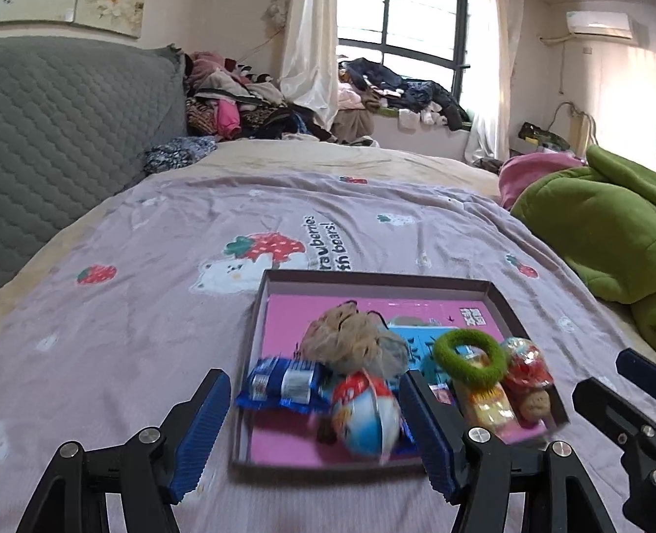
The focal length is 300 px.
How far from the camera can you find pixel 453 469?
0.200 feet

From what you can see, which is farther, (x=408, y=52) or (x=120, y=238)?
(x=408, y=52)

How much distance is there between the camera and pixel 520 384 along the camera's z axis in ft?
0.740

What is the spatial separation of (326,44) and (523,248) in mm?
2133

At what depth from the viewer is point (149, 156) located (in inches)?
36.64

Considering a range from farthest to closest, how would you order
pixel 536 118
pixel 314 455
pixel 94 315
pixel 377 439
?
pixel 536 118 → pixel 94 315 → pixel 314 455 → pixel 377 439

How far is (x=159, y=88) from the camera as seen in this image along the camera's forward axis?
99.8 cm

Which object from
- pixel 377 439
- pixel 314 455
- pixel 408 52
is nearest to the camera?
pixel 377 439

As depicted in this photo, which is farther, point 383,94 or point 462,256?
point 383,94

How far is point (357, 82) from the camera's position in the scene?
7.607ft

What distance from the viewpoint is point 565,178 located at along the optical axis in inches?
21.58

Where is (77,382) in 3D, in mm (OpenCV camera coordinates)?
(-245, 106, 202)

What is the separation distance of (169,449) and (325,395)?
0.521ft

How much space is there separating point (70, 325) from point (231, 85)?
1.661m

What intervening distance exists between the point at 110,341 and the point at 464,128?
302.6cm

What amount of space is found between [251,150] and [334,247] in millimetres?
927

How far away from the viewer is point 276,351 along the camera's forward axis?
11.12 inches

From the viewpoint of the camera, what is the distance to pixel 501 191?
764 mm

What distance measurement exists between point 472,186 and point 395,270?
30.63 inches

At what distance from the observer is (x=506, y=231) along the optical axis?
58.4 cm

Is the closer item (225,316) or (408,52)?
(225,316)

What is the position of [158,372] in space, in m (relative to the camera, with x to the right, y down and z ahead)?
(-0.159, 0.096, 0.239)

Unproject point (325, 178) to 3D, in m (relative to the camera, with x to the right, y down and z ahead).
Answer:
(-0.005, -0.235, 0.781)
